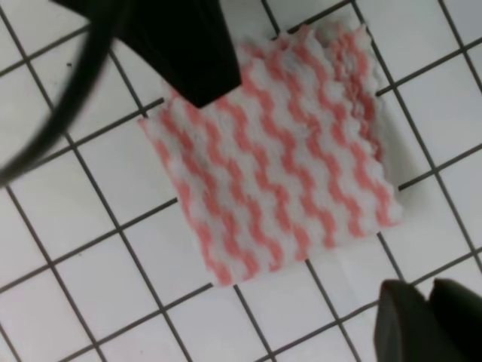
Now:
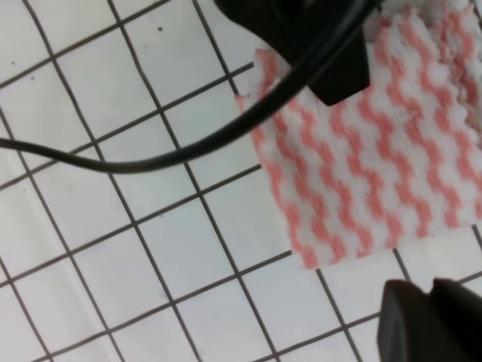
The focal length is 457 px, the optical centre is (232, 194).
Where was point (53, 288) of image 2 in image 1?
out of view
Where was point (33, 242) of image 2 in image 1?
out of view
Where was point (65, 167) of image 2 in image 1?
out of view
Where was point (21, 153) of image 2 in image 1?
out of view
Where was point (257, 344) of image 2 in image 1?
out of view
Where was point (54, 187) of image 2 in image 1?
out of view
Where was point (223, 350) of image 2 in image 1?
out of view
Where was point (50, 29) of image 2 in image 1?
out of view
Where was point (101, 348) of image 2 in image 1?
out of view
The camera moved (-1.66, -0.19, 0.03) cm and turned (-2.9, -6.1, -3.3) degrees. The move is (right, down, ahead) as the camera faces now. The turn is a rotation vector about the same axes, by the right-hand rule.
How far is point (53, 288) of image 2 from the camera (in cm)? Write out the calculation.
Same point in image 1: out of view, so can't triangulate
Depth by eye ≈ 26.0 cm
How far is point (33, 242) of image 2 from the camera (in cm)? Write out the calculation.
Same point in image 1: out of view, so can't triangulate
Depth by eye ≈ 25.8 cm
